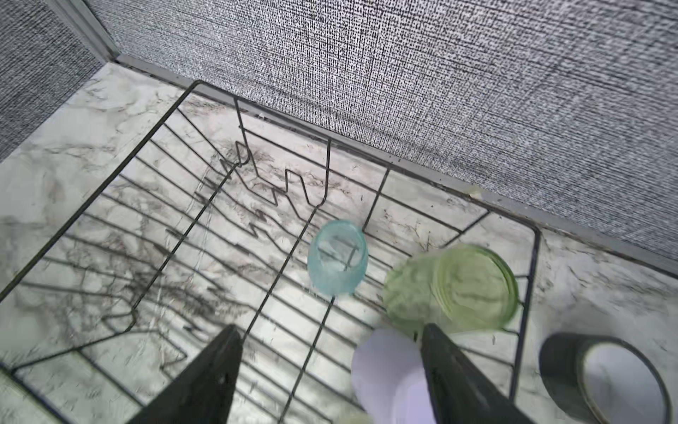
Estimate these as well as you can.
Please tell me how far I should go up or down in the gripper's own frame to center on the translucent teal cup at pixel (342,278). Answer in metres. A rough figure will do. 0.07 down
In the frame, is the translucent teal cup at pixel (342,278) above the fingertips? yes
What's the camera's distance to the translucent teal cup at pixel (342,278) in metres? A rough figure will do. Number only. 0.23
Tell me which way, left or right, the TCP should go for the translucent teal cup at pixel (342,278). right
